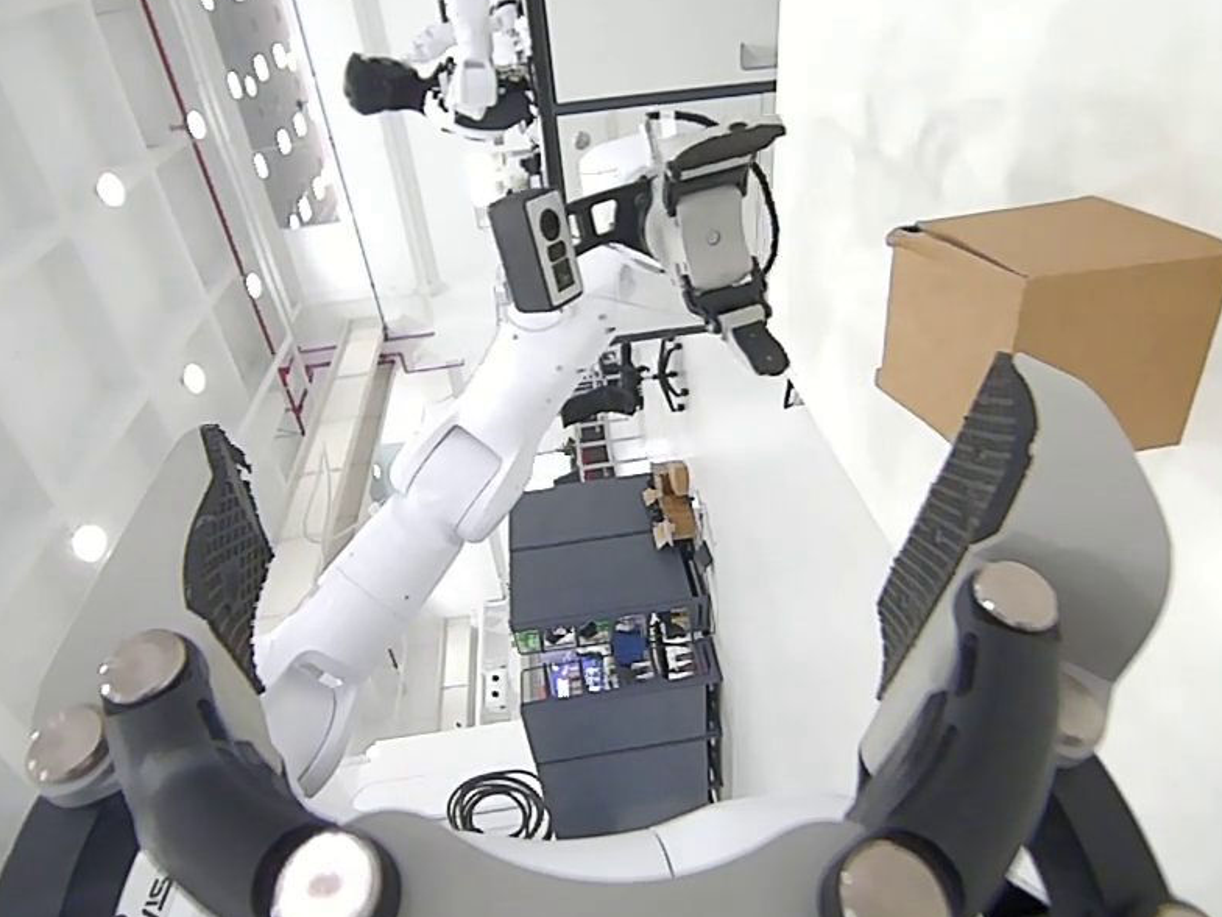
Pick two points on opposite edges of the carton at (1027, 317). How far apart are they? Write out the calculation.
Physical span: about 11.7 cm
Edge pixels: (887, 308), (1215, 330)
Apparent span = sqrt((1215 - 887)^2 + (330 - 308)^2) = 329 px
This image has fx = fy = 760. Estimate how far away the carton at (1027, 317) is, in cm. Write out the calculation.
Distance from the camera = focal length * physical span / apparent span = 760 * 11.7 / 329 = 27.0 cm
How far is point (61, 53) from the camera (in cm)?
437.8
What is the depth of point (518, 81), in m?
2.060
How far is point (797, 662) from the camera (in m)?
2.929
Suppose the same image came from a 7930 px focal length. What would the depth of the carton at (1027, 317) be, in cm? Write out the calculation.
Distance from the camera = focal length * physical span / apparent span = 7930 * 11.7 / 329 = 282.0 cm
